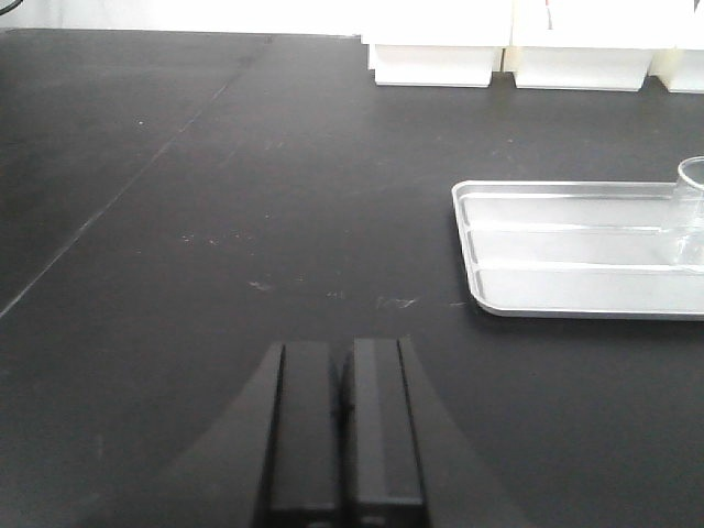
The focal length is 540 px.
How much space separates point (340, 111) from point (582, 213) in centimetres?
27.2

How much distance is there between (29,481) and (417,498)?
0.232m

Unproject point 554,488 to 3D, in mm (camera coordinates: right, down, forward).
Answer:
(89, 104, 231)

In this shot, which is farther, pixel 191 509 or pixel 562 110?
pixel 562 110

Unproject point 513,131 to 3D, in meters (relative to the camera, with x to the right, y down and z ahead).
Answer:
(0.161, -0.104, 0.512)

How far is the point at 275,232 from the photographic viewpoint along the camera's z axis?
0.386 metres

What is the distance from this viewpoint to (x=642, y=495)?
0.744 ft

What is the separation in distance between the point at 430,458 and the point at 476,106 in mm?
531

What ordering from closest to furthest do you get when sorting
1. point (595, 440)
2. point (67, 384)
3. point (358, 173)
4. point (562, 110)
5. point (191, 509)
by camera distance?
point (191, 509) → point (595, 440) → point (67, 384) → point (358, 173) → point (562, 110)

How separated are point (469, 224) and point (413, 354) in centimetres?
28.9

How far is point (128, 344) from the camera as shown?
0.988 feet

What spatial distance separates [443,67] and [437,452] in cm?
56.9

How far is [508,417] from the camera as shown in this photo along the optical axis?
259mm

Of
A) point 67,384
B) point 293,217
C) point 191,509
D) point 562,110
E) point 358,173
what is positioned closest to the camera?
point 191,509

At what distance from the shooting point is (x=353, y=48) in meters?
0.746

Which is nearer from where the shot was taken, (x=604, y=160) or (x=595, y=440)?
(x=595, y=440)

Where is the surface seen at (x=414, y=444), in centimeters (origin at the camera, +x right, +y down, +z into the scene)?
(1.1, 3.1, 8.2)

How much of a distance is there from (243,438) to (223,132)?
47.8 cm

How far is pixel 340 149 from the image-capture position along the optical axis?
49.3 cm

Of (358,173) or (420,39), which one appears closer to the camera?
(358,173)

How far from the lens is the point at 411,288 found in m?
0.334

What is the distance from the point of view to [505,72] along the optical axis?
0.629 m

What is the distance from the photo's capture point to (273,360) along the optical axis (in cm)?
10.5
